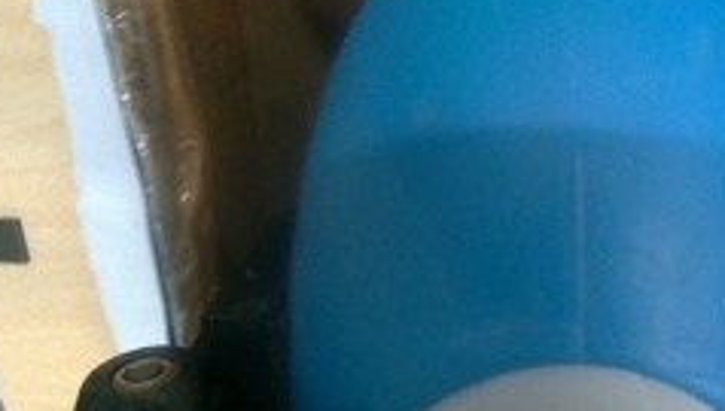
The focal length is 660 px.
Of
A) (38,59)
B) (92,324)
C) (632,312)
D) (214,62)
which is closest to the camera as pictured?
(632,312)

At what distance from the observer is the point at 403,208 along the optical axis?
0.069 metres

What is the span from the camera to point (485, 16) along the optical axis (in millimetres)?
71

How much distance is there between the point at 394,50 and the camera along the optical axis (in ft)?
0.245

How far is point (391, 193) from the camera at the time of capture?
0.070 m

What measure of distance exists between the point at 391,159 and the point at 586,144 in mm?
20

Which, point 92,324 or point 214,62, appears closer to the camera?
point 214,62

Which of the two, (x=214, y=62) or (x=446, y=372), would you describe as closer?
(x=446, y=372)

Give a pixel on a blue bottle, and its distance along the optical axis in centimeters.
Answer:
(571,187), 6.4 centimeters

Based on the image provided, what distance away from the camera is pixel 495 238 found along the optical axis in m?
0.065

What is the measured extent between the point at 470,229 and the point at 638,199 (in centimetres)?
1.7

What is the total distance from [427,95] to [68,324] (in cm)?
28.9

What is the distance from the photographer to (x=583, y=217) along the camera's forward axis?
0.063 meters

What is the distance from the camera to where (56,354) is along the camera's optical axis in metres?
0.324

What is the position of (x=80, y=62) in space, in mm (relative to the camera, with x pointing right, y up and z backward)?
(-102, 52, -255)

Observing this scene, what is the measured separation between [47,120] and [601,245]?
0.265 metres

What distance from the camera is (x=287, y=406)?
7.6 cm

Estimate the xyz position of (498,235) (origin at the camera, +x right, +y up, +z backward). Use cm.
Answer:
(1.4, -0.3, -6.5)
